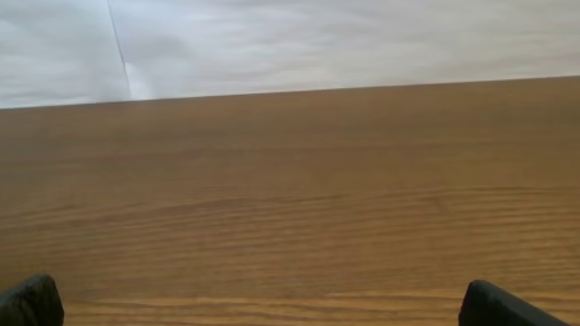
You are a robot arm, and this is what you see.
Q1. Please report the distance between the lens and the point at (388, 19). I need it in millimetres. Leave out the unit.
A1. 579

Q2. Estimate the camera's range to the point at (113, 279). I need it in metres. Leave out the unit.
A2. 0.324

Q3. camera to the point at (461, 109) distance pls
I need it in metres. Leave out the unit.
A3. 0.556

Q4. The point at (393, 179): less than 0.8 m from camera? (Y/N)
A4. Y

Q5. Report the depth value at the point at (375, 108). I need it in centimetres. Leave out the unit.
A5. 57.0

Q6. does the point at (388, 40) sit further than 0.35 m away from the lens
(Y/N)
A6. Y

